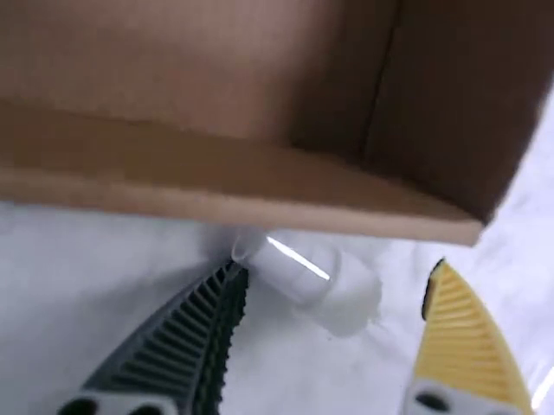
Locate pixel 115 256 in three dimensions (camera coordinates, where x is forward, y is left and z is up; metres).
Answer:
(0.116, 0.048, -0.014)

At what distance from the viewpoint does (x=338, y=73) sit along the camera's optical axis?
12.2cm

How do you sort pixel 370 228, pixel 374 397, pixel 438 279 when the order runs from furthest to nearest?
pixel 374 397
pixel 438 279
pixel 370 228

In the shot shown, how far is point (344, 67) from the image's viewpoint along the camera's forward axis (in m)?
0.122

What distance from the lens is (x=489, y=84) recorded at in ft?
0.282

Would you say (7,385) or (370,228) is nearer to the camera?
(370,228)

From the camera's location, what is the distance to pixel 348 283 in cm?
12.9

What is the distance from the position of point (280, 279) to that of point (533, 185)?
9.8 cm

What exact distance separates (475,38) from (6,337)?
14.7 cm

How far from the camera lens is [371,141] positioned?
0.418ft

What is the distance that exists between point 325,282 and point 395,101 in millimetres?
60

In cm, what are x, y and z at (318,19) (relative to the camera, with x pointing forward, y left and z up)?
(11.7, -1.2, 5.7)

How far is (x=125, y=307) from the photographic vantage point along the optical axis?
121mm

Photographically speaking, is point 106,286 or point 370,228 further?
point 106,286

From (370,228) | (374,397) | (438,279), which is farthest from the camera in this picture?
(374,397)

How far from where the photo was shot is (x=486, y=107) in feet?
0.281

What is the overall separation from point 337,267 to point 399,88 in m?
0.059

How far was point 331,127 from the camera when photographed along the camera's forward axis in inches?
4.94

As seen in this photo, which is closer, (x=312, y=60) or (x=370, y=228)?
(x=370, y=228)

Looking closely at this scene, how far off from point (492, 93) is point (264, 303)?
0.087 metres

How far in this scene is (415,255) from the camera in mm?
139

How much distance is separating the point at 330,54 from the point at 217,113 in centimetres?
3.9

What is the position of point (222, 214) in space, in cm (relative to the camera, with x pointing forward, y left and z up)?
(6.4, 0.9, -0.1)
